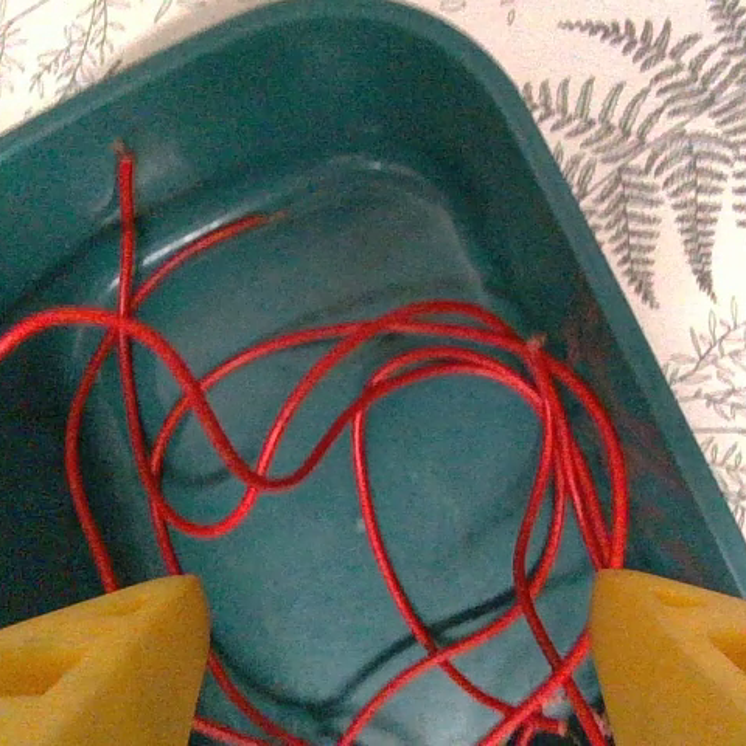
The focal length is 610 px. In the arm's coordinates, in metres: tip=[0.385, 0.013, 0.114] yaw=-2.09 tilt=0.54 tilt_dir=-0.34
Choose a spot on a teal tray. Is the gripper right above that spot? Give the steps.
Teal tray: at (278, 95)
Going straight down, the gripper lands at: (429, 516)
Gap right in the picture: about -0.034 m
Gap up in the picture: about 0.113 m
Picture right, in the arm's axes = (cos(yaw), sin(yaw)) = (cos(-2.09), sin(-2.09)) = (-0.496, -0.868)
Picture up, in the arm's axes = (-sin(yaw), cos(yaw)) = (0.868, -0.496)
Move = gap right * picture right + gap up * picture up = -0.034 * (-0.496, -0.868) + 0.113 * (0.868, -0.496) = (0.115, -0.027) m
Goal = tip + move = (0.385, 0.013) + (0.115, -0.027) = (0.500, -0.014) m
Length of the move = sqrt(0.115^2 + (-0.027)^2) = 0.118 m
Lined up (within 0.02 m)? 0.118 >= 0.02, so no
